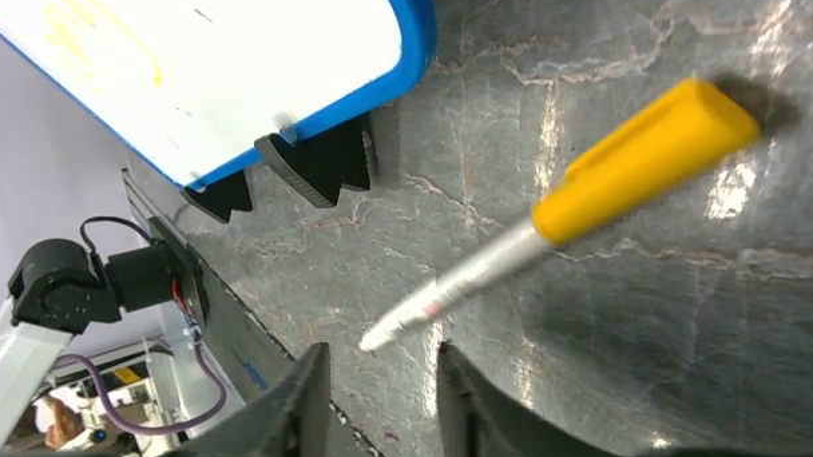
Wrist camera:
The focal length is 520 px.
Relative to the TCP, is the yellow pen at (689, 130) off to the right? yes
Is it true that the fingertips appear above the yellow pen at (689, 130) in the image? no
